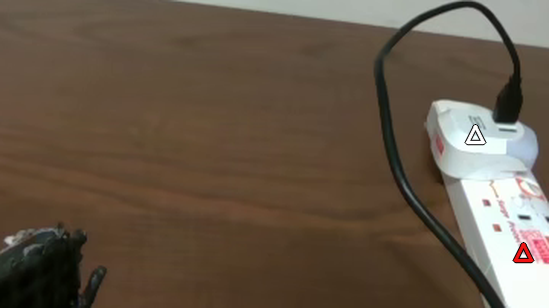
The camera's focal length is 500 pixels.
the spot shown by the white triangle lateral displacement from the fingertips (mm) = 110 right
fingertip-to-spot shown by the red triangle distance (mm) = 245
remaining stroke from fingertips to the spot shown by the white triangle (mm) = 226
